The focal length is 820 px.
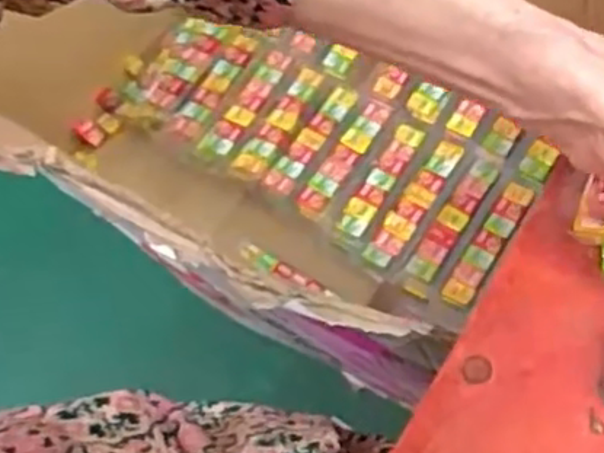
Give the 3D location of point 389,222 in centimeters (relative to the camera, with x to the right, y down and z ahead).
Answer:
(8.2, -0.3, 73.6)

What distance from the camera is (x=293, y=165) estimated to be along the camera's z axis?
0.785 metres

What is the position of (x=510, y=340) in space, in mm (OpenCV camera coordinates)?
(85, 47, 324)

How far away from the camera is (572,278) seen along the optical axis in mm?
325

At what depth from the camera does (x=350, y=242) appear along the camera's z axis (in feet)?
2.435

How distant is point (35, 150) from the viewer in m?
0.513

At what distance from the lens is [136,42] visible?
89.9 centimetres

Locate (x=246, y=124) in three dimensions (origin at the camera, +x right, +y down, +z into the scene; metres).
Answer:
(-0.042, -0.092, 0.812)

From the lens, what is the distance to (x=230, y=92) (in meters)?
0.828

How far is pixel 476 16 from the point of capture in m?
0.267

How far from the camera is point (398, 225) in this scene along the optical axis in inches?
28.82

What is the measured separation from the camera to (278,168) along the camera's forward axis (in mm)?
786
